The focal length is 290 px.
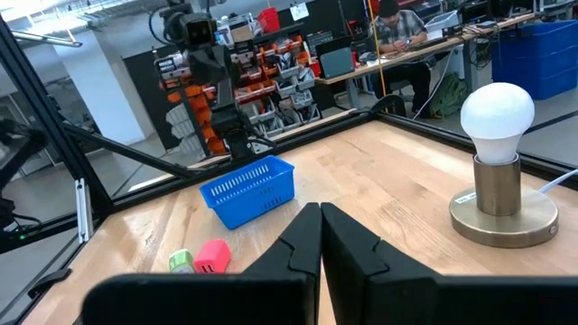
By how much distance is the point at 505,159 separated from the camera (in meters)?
0.28

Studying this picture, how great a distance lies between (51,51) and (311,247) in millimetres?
5708

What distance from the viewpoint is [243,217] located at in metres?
0.47

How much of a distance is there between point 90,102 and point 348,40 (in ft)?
13.54

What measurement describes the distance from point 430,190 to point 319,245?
392 millimetres

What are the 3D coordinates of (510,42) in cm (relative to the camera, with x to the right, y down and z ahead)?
(184.9, -102.0, 244.0)

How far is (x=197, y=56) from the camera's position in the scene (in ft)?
1.65

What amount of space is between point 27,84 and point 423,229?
2.560 ft

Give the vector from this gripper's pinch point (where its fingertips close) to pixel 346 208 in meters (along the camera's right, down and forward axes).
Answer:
(0.072, 0.047, 0.326)

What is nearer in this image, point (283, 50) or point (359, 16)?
point (283, 50)

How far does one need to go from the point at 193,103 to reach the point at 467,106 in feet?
7.99

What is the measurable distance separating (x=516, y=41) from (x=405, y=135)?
8.485 feet

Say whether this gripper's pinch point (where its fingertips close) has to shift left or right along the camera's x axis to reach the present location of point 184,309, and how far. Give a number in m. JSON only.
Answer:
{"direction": "left", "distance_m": 0.024}

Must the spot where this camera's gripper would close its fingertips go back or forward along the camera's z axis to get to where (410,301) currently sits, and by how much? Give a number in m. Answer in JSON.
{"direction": "back", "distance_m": 0.068}

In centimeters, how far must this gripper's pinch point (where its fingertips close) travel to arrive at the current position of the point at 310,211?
1.5

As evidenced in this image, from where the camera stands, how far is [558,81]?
93.57 inches

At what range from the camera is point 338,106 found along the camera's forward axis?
3.29m

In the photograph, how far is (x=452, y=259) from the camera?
0.29 m

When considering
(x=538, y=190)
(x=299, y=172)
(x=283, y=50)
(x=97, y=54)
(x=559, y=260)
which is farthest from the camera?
(x=97, y=54)

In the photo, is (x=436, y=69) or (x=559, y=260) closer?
(x=559, y=260)

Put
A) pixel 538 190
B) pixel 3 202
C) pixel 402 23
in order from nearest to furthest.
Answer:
pixel 538 190
pixel 3 202
pixel 402 23

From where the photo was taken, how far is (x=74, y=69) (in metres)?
4.26

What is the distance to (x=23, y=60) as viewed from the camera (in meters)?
0.59

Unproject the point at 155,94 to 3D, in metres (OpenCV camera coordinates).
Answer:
(-1.591, -0.823, 3.437)

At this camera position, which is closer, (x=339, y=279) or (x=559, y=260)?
(x=339, y=279)

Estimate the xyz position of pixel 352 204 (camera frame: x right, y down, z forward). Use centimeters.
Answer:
(9.3, 6.1, 44.0)

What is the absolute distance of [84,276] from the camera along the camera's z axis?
1.570 ft
